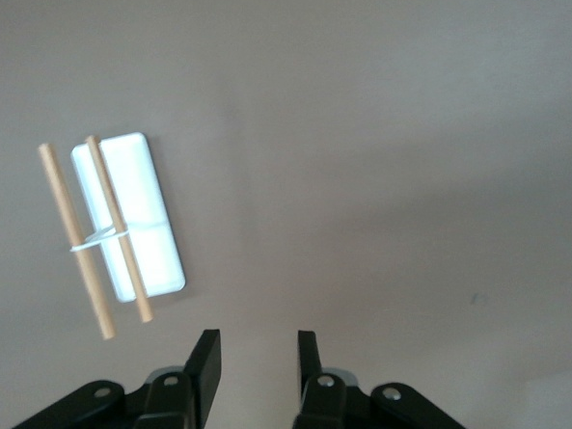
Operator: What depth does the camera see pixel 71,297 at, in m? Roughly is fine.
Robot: 0.57 m
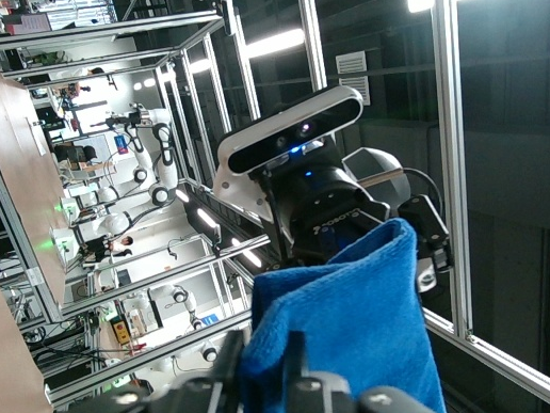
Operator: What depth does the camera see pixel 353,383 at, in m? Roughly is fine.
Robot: 0.16 m
